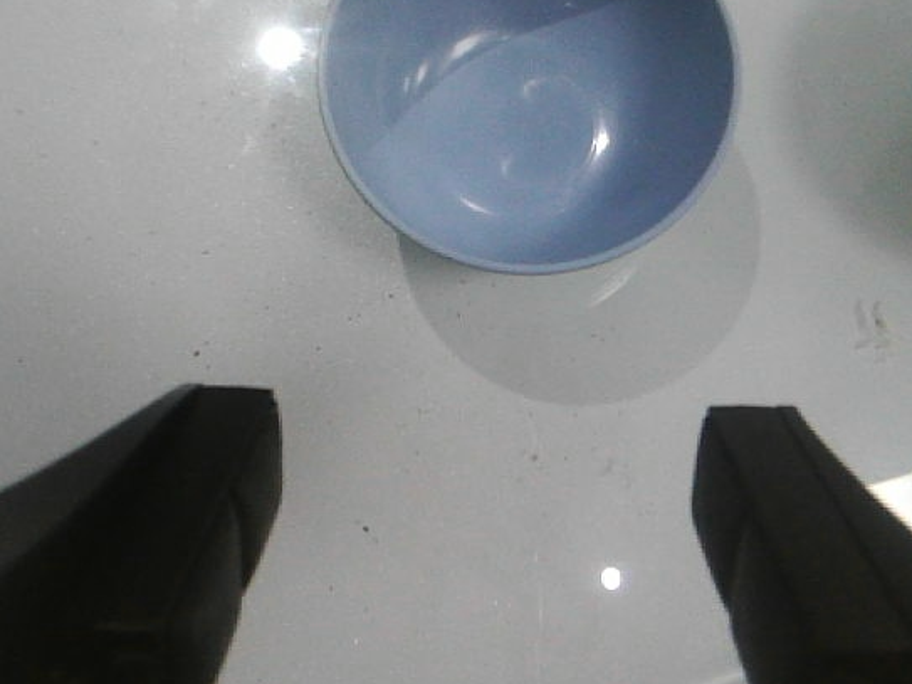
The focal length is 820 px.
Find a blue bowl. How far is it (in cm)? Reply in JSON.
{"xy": [528, 61], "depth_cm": 32.2}
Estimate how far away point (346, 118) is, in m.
0.270
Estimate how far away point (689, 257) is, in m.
0.307
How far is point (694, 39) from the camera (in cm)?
28.0
